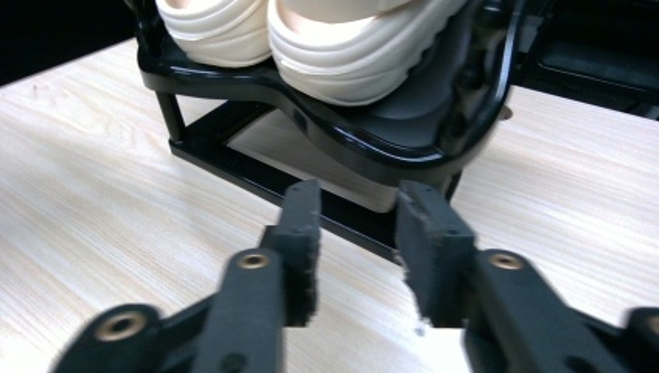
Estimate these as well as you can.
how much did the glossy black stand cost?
Can't tell its price from a photo.

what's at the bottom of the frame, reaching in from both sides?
Black two-finger gripper

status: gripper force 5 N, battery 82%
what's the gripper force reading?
The gripper force is 5 N.

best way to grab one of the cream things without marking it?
Grip gently by the sides

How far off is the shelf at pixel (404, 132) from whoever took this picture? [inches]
7.7 inches

